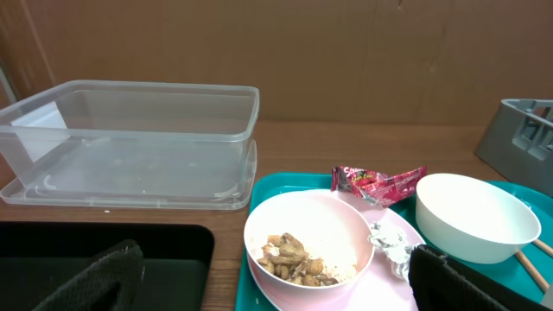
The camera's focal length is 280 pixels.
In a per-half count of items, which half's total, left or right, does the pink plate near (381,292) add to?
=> right
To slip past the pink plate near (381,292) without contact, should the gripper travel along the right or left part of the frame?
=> left
